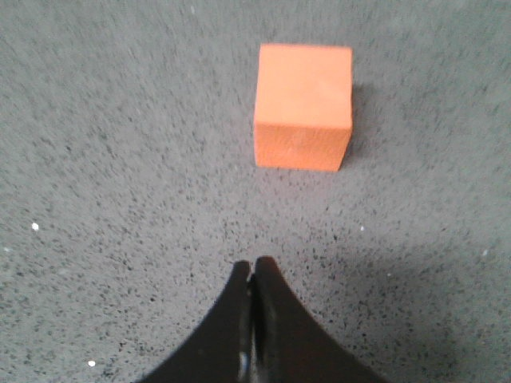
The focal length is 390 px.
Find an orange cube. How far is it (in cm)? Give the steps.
Location: (302, 116)
Edge pixels: (255, 104), (350, 109)
Size in pixels = √((350 − 255)² + (109 − 104)²) = 95 px
Actual size ≈ 5.6 cm
Distance from the camera = focal length × actual size ÷ size in pixels = 390 × 5.6 ÷ 95 = 23.0 cm
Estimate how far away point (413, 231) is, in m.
0.260
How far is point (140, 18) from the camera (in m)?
0.352
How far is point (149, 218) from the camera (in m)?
0.269
